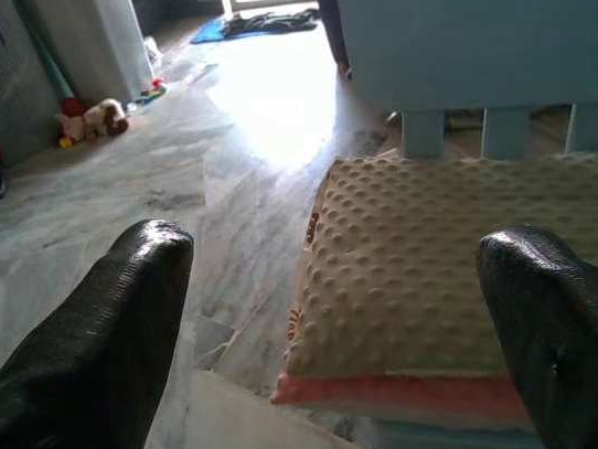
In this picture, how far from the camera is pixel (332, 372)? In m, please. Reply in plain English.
Along the camera's viewing axis, pixel (332, 372) is 0.361 meters out.
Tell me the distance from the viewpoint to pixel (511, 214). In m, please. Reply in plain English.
Pixel (511, 214) appears at a camera distance of 0.418 meters.
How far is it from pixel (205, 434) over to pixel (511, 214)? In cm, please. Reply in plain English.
The direct distance between pixel (205, 434) and pixel (511, 214) works out to 61.5 centimeters.
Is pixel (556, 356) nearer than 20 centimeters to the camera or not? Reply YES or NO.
YES
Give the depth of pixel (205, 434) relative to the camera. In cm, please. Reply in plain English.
Pixel (205, 434) has a depth from the camera of 76.4 centimeters.
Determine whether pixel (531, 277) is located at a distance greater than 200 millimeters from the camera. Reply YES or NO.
NO
